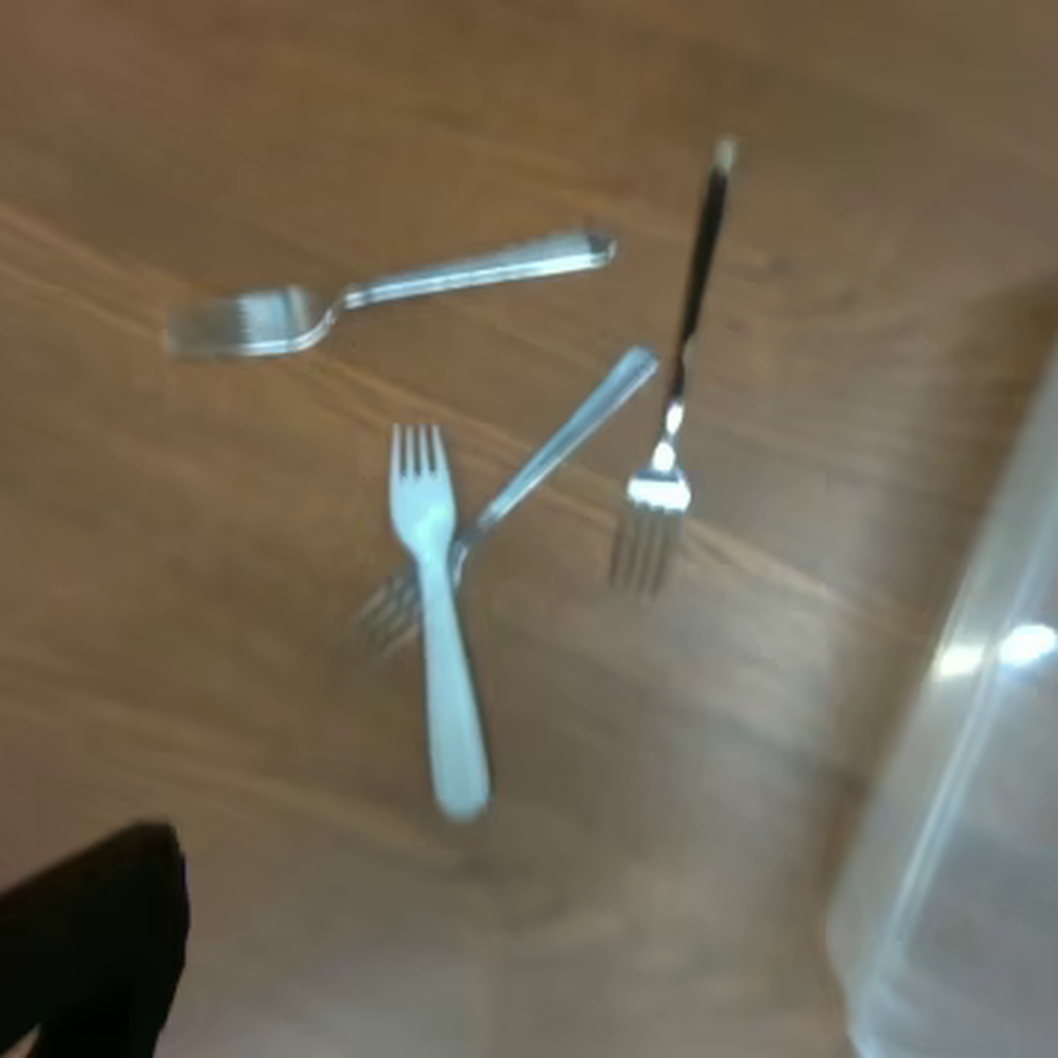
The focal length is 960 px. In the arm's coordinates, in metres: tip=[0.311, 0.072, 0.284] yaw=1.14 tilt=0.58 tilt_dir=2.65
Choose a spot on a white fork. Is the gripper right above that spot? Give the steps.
White fork: pixel (418, 456)
Going straight down, the gripper lands at: (605, 705)
Offset right in the image ~ -0.080 m
Offset up in the image ~ 0.103 m
Image right, in the arm's axes = (cos(yaw), sin(yaw)) = (cos(1.14), sin(1.14)) = (0.418, 0.909)
Image up, in the arm's axes = (-sin(yaw), cos(yaw)) = (-0.909, 0.418)
Move = offset right * image right + offset up * image up = -0.080 * (0.418, 0.909) + 0.103 * (-0.909, 0.418) = (-0.127, -0.030) m
Goal = tip + move = (0.311, 0.072) + (-0.127, -0.030) = (0.184, 0.042) m
Distance to move = sqrt((-0.127)**2 + (-0.030)**2) = 0.130 m
Lined up (within 0.02 m)? 0.130 >= 0.02, so no
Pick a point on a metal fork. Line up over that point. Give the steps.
Metal fork: pixel (274, 321)
Going straight down, the gripper lands at: (605, 705)
Offset right in the image ~ -0.145 m
Offset up in the image ~ 0.160 m
Image right, in the arm's axes = (cos(yaw), sin(yaw)) = (cos(1.14), sin(1.14)) = (0.418, 0.909)
Image up, in the arm's axes = (-sin(yaw), cos(yaw)) = (-0.909, 0.418)
Move = offset right * image right + offset up * image up = -0.145 * (0.418, 0.909) + 0.160 * (-0.909, 0.418) = (-0.206, -0.065) m
Goal = tip + move = (0.311, 0.072) + (-0.206, -0.065) = (0.105, 0.007) m
Distance to move = sqrt((-0.206)**2 + (-0.065)**2) = 0.216 m
Lined up before the move (within 0.02 m)? 0.216 >= 0.02, so no
